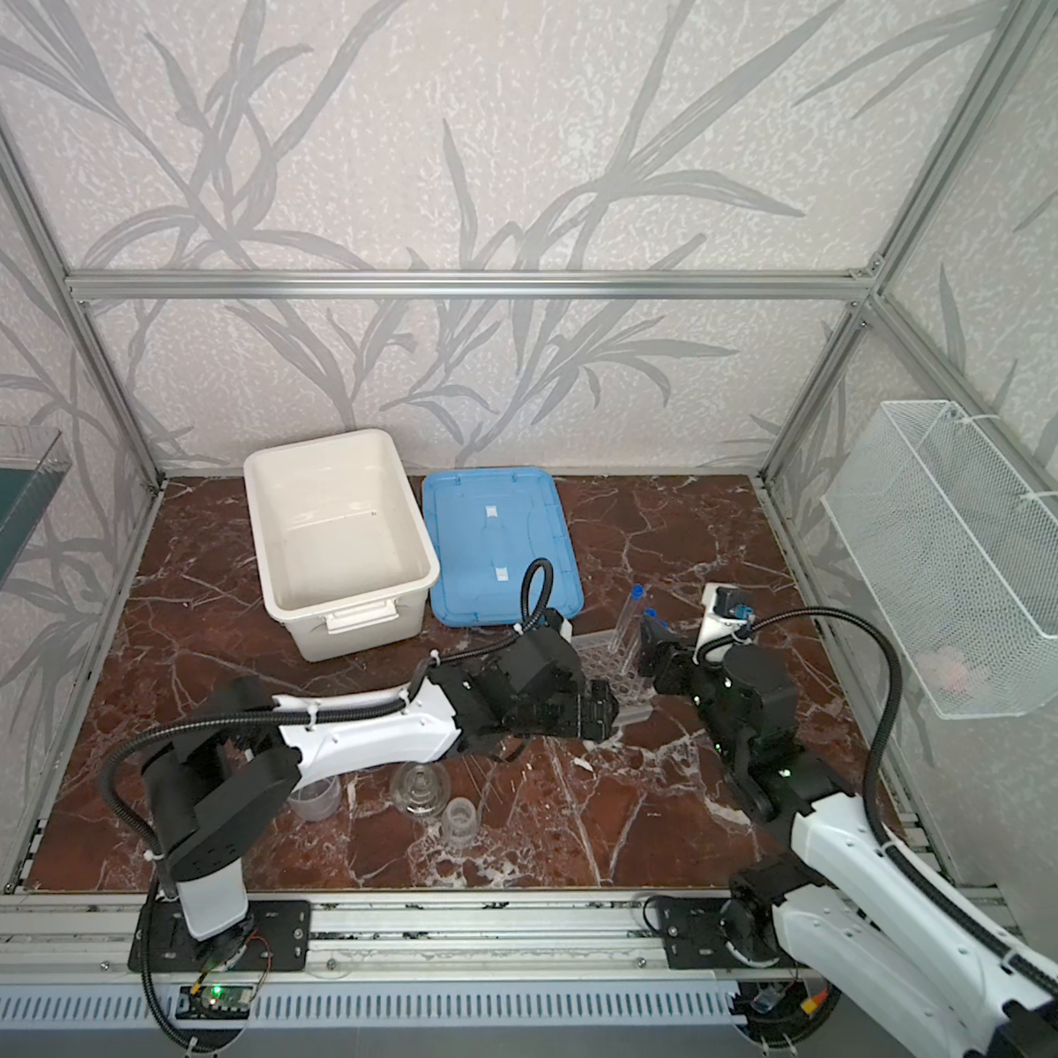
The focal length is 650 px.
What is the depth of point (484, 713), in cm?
61.7
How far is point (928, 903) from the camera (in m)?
0.48
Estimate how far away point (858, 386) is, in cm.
104.2
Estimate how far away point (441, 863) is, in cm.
80.7
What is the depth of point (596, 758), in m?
0.89
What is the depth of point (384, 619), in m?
0.87
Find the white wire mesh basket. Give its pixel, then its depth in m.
(990, 597), 0.645 m
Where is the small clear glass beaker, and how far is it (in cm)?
(461, 830), 82.2 cm
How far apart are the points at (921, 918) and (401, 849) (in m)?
0.54
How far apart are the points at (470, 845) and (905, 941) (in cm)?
46.0
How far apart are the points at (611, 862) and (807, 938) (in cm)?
24.0
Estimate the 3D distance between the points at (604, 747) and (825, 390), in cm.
71.1
